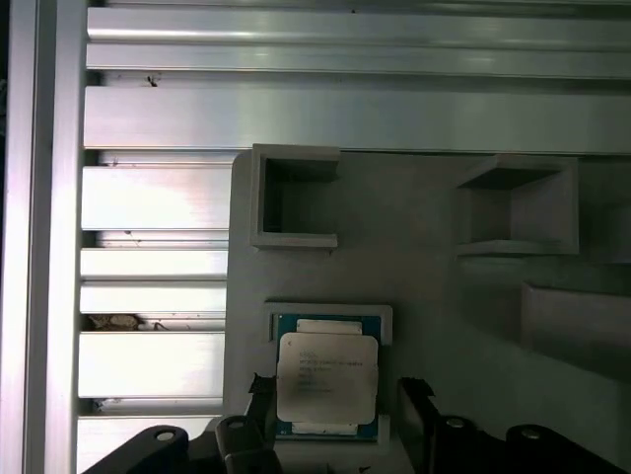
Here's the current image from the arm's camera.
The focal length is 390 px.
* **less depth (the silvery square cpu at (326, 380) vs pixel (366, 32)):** The silvery square cpu at (326, 380)
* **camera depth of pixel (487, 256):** 181 mm
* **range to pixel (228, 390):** 180 mm
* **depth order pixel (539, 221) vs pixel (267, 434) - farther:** Pixel (539, 221)
